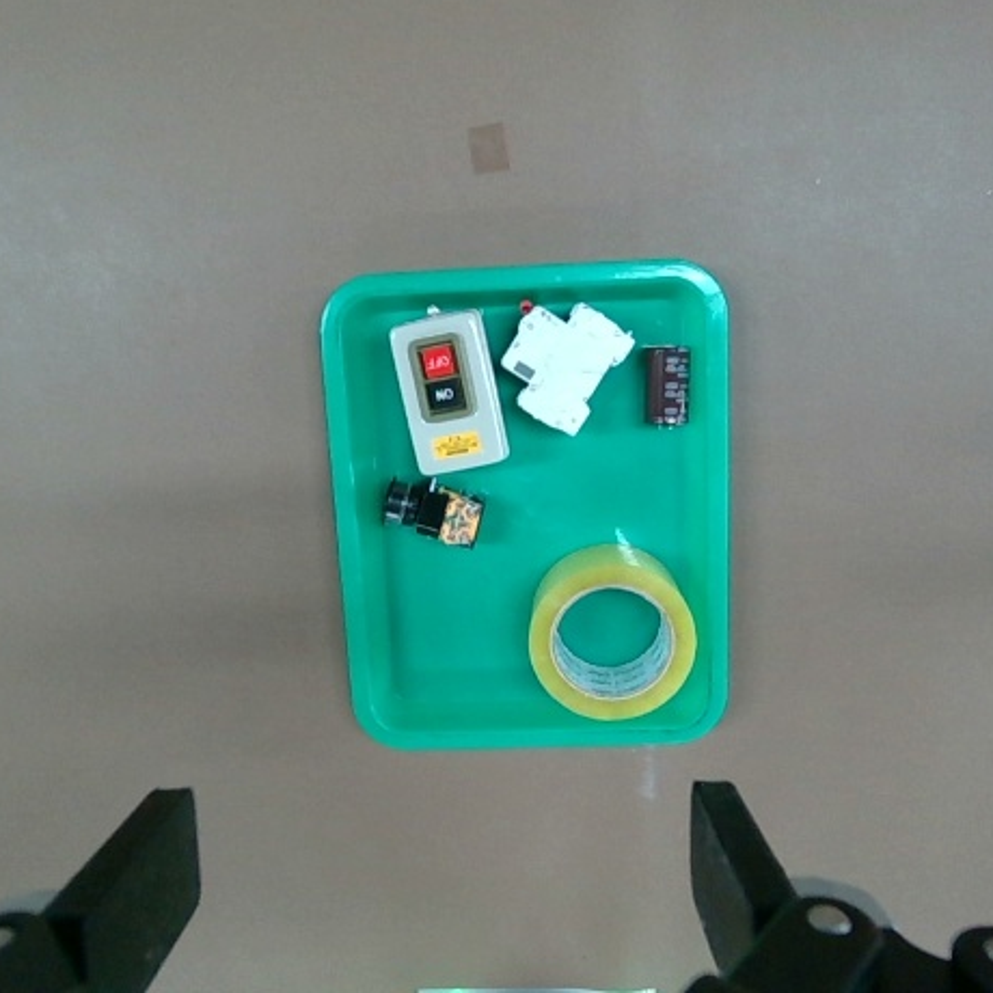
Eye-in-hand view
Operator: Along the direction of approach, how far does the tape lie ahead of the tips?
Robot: 398 millimeters
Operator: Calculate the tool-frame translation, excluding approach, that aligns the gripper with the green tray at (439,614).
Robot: 35 millimeters left and 71 millimeters down
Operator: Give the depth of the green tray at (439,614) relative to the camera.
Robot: 609 millimeters
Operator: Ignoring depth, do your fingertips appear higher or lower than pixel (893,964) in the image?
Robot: higher
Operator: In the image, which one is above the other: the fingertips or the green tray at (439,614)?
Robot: the green tray at (439,614)
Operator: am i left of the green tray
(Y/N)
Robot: N
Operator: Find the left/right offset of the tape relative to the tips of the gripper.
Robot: 79 millimeters right
